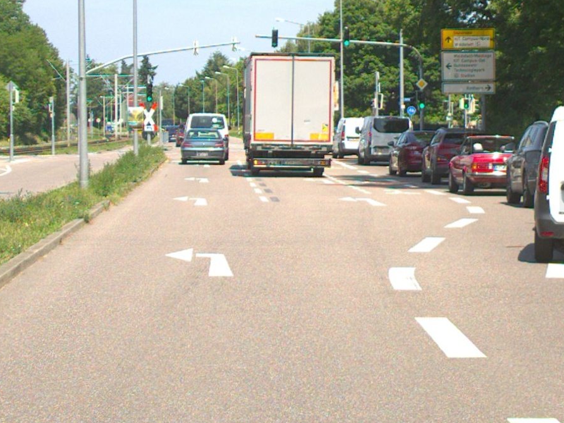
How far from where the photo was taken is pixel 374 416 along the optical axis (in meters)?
11.5

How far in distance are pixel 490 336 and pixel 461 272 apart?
266 inches

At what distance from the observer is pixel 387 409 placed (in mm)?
11925

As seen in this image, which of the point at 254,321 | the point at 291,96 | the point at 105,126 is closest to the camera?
the point at 254,321

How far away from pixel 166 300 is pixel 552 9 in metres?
57.5

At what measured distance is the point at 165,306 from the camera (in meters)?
18.5

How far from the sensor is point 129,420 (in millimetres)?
11328

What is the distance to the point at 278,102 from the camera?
214ft

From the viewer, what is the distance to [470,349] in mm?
15239

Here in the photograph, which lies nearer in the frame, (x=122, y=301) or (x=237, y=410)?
(x=237, y=410)

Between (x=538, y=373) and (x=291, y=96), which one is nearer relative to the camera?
(x=538, y=373)

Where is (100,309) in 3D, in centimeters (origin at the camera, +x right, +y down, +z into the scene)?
(-153, 82, 1822)

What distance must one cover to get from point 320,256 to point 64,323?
9124 millimetres

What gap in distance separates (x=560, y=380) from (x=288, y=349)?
2369 mm

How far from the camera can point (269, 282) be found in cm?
2137

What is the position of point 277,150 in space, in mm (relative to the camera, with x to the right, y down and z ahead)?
(-144, -1844, 65614)

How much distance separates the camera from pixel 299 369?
13.8 meters

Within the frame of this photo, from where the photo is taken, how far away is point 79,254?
1017 inches

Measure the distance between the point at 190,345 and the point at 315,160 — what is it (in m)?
50.5

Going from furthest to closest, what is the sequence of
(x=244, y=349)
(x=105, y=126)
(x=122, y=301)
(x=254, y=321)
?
(x=105, y=126) → (x=122, y=301) → (x=254, y=321) → (x=244, y=349)

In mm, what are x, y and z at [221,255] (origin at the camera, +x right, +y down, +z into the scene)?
(-722, 518, 25804)

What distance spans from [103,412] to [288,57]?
5370 centimetres

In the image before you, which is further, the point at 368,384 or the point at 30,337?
the point at 30,337
